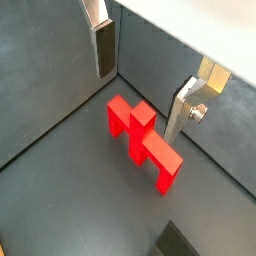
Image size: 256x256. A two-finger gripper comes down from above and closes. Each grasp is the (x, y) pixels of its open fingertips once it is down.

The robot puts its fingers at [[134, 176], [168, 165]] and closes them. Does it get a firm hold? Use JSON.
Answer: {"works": false, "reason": "misses"}

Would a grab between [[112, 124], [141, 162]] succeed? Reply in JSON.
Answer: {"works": false, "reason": "misses"}

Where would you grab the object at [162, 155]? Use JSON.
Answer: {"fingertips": [[126, 135], [157, 129]]}

